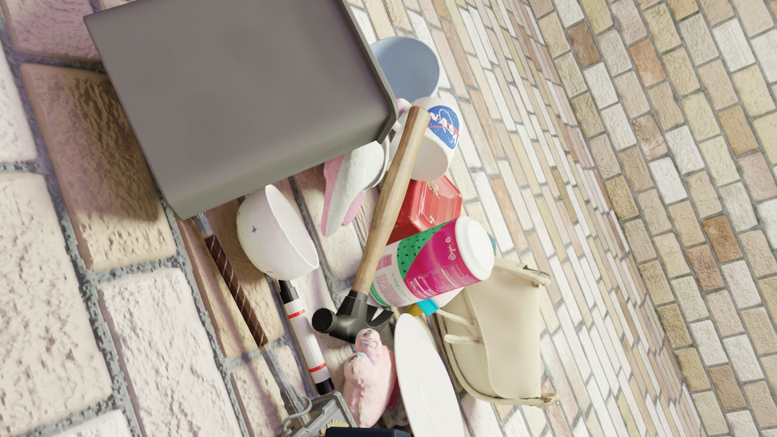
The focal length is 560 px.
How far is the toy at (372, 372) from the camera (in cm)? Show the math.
Edges: (371, 328), (367, 427)
Physical span across the line of sight ≈ 11.4 cm
Span in pixels = √((371 − 367)² + (427 − 328)²) = 99 px
Distance from the camera = focal length × physical span / span in pixels = 560 × 11.4 / 99 = 64.5 cm
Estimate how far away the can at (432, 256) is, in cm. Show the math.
Edges: (369, 289), (492, 244)
Physical span across the line of sight ≈ 17.7 cm
Span in pixels = √((492 − 369)² + (289 − 244)²) = 131 px
Distance from the camera = focal length × physical span / span in pixels = 560 × 17.7 / 131 = 75.7 cm
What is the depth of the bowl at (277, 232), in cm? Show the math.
Edges: (251, 193), (295, 279)
Physical span across the line of sight ≈ 10.4 cm
Span in pixels = √((295 − 251)² + (279 − 193)²) = 97 px
Distance from the camera = focal length × physical span / span in pixels = 560 × 10.4 / 97 = 60.0 cm
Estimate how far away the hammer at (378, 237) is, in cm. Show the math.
Edges: (429, 114), (327, 334)
Physical span across the line of sight ≈ 30.2 cm
Span in pixels = √((429 − 327)² + (334 − 114)²) = 242 px
Distance from the camera = focal length × physical span / span in pixels = 560 × 30.2 / 242 = 69.9 cm
